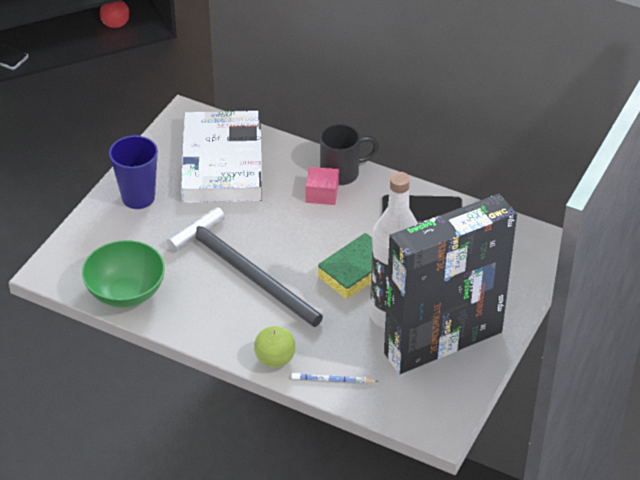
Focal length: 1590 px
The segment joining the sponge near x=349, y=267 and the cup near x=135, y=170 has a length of 40 cm.
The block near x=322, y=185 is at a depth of 277 cm.
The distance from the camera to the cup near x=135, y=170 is 271 cm.
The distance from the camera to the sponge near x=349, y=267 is 265 cm.
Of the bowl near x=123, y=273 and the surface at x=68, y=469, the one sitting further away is the surface at x=68, y=469.
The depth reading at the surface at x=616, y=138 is 202 cm.
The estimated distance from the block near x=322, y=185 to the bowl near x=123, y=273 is 38 cm.
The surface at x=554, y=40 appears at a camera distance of 269 cm.
